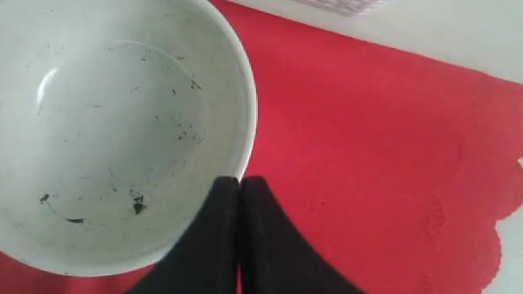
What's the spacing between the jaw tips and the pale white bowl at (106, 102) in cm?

12.6 centimetres

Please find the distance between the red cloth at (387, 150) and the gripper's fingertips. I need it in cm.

13.4 centimetres

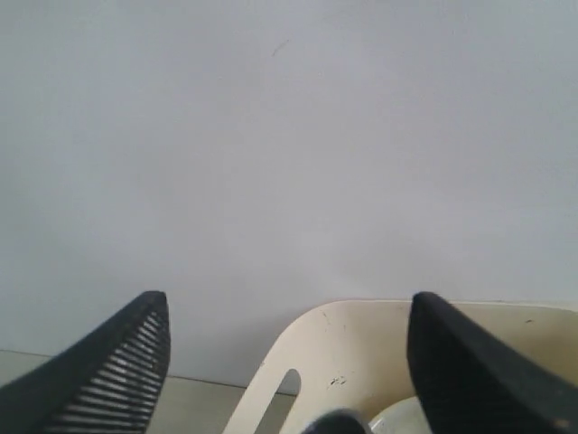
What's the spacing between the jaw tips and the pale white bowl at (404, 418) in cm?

30.5 centimetres

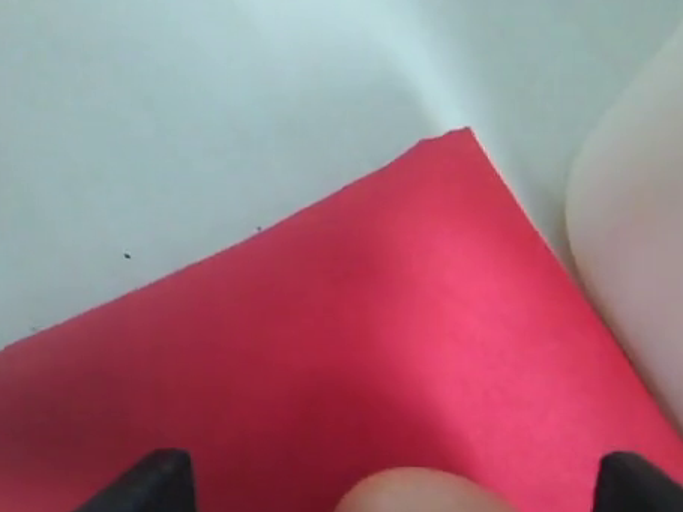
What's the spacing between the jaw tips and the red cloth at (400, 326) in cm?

5.3 centimetres

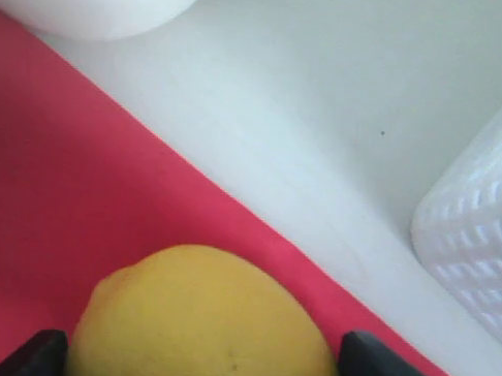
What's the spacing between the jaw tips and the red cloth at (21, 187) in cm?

7.5 centimetres

